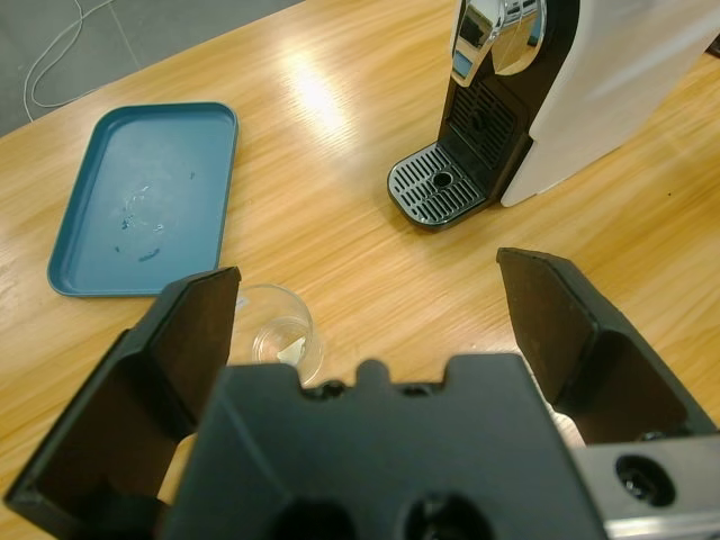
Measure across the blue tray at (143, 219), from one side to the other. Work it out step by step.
Real size ≈ 17.3 cm
Edge pixels: (73, 188), (224, 211)
Apparent size = √((224 − 73)² + (211 − 188)²) = 153 px
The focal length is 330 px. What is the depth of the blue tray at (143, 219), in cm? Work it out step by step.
Distance = focal length × real size / apparent size = 330 × 17.3 / 153 = 37.3 cm
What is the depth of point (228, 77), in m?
0.422
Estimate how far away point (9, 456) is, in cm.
28.1
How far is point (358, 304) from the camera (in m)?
0.320
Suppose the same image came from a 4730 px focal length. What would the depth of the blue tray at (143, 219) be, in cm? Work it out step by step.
Distance = focal length × real size / apparent size = 4730 × 17.3 / 153 = 534.8 cm
